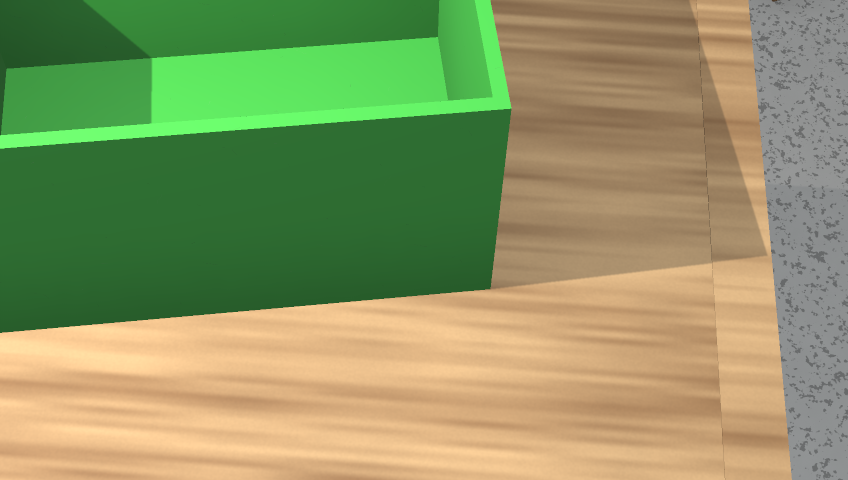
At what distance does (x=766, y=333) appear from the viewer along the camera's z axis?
0.325 m

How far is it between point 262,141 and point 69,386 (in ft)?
0.290

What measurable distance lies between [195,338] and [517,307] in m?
0.081

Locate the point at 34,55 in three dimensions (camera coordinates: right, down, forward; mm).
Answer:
(-109, -52, 362)

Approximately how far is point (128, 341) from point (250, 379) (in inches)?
1.29

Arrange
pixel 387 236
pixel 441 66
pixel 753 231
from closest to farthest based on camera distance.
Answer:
1. pixel 387 236
2. pixel 753 231
3. pixel 441 66

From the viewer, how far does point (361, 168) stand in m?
0.282

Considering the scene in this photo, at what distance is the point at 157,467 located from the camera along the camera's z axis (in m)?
0.302

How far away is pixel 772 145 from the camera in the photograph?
1.603 m

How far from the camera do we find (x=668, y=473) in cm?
30.4

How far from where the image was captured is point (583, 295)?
331 millimetres

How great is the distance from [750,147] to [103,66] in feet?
0.602

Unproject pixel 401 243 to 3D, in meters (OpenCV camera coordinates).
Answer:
(-0.005, 0.001, 0.309)

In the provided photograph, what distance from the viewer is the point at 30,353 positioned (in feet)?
1.045

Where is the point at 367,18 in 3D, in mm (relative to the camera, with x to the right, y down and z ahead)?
(-16, -63, 365)

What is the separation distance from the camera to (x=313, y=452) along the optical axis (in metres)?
0.305

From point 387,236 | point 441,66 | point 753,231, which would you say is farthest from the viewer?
point 441,66

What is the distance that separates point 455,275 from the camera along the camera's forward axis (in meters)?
0.324

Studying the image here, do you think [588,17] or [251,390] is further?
[588,17]

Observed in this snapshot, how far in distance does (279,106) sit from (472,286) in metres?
0.078

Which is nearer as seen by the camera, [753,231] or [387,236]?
[387,236]

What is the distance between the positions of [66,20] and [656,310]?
177mm
